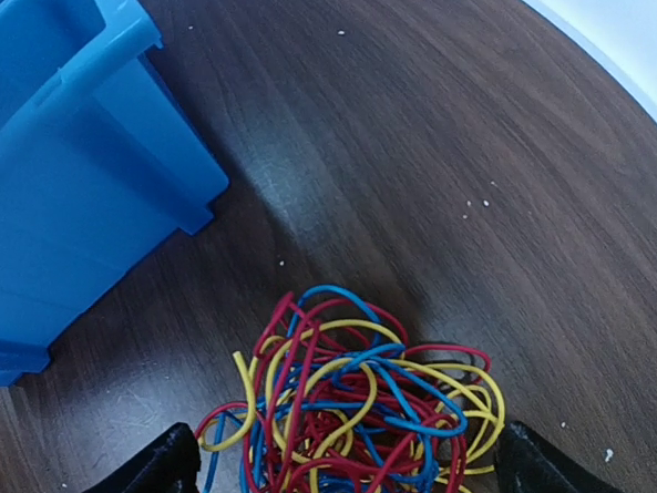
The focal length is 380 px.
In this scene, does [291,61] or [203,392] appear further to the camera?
[291,61]

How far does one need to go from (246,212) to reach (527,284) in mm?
139

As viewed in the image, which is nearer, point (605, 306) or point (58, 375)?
point (605, 306)

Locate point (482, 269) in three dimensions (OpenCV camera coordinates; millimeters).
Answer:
(69, 10, 159)

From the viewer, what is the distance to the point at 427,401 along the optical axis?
134 millimetres

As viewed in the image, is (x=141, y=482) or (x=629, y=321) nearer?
(x=141, y=482)

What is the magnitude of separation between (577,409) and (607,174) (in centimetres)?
12.3

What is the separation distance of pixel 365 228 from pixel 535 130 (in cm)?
11.0

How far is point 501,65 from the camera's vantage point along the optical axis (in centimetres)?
19.2

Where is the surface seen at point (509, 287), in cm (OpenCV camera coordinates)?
(8.0, 1.8, 15.4)

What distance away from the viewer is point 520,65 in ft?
0.624

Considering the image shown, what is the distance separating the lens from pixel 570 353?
0.140 metres

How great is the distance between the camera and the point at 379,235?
0.171 m

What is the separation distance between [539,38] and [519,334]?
0.631 ft

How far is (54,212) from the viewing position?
0.119 m

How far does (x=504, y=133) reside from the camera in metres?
0.178

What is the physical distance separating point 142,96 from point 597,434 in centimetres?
23.3

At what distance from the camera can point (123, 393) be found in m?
0.167

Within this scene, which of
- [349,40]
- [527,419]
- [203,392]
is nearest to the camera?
[527,419]

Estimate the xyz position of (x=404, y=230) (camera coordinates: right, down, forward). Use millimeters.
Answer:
(35, -7, 170)

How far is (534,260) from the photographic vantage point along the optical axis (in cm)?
15.6

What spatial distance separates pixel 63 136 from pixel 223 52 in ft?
0.535

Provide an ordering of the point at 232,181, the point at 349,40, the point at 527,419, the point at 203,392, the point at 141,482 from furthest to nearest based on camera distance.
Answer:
1. the point at 349,40
2. the point at 232,181
3. the point at 203,392
4. the point at 527,419
5. the point at 141,482
